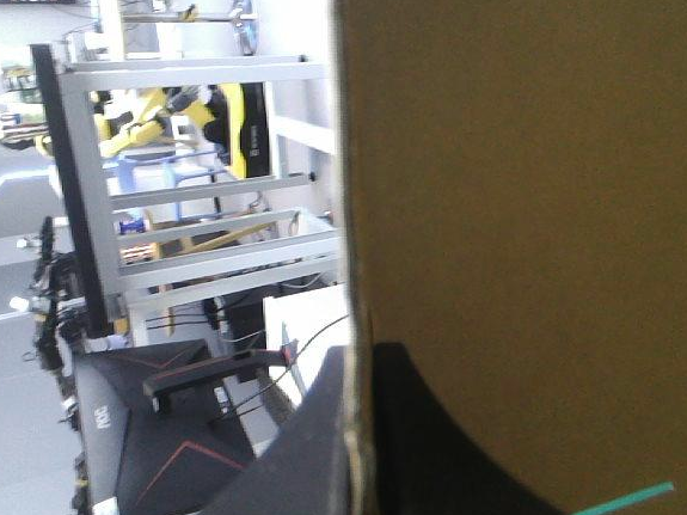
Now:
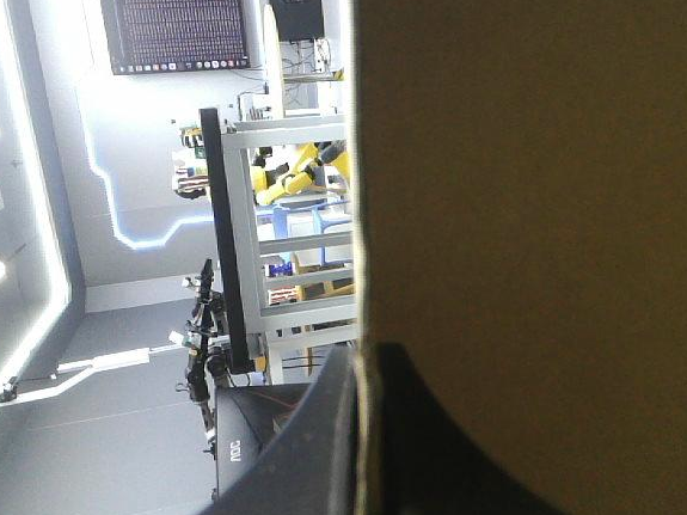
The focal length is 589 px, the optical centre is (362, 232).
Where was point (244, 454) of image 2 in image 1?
[113, 420]
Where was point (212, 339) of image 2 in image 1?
[62, 304]
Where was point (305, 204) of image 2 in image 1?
[153, 157]
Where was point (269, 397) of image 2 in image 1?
[135, 360]
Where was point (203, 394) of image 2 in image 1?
[56, 362]
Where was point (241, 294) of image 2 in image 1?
[96, 254]
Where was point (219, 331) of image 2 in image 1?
[68, 294]
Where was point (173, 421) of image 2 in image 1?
[19, 396]
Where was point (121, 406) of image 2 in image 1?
out of view
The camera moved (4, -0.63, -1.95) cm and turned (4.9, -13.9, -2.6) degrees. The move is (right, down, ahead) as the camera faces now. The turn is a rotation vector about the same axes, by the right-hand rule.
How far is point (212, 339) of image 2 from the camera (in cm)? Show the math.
In image 1: (62, 304)
Lens distortion: small
Without the rotation = (62, 304) rotated by (-4.9, 13.9, 2.6) degrees = (219, 338)
Shift in x = 219 - 212 = 7 px, too small to triangulate
Depth ≈ 239.5 cm
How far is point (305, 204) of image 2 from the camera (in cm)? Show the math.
In image 1: (153, 157)
Lens distortion: small
Without the rotation = (153, 157) rotated by (-4.9, 13.9, 2.6) degrees = (307, 205)
Shift in x = 307 - 305 = 2 px, too small to triangulate
Depth ≈ 515.6 cm
